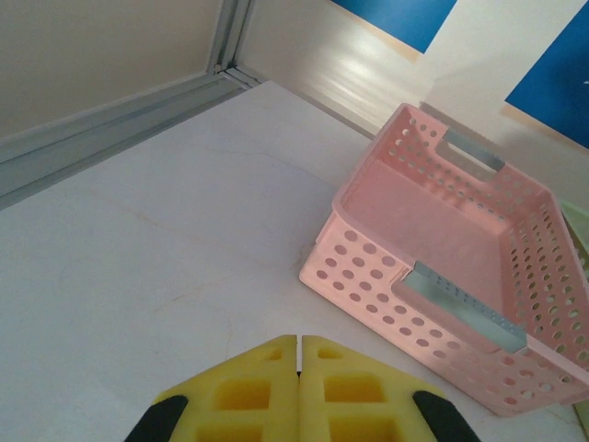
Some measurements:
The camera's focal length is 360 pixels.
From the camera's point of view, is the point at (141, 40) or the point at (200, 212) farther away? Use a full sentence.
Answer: Of the two, the point at (200, 212) and the point at (141, 40), the farther is the point at (141, 40).
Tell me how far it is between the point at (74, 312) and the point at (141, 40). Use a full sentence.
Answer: The estimated distance from the point at (141, 40) to the point at (74, 312) is 13.2 inches.
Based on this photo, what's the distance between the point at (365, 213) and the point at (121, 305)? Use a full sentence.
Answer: A string stretched from the point at (365, 213) to the point at (121, 305) would measure 9.9 inches.
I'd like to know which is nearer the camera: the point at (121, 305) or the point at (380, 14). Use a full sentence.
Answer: Between the point at (121, 305) and the point at (380, 14), the lens is nearest to the point at (121, 305).
